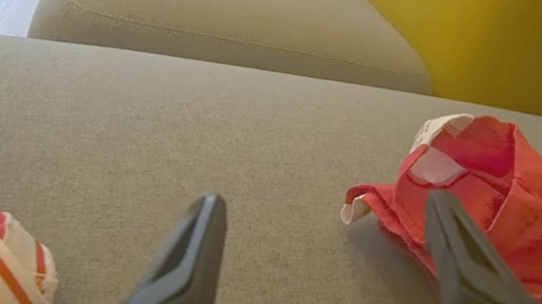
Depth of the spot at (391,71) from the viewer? 75.4 cm
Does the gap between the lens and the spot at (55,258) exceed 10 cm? Yes
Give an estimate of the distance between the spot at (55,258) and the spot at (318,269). 12.9 cm
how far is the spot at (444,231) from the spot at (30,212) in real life 22.6 cm
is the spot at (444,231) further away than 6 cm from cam Yes
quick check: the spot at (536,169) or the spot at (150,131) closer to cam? The spot at (536,169)
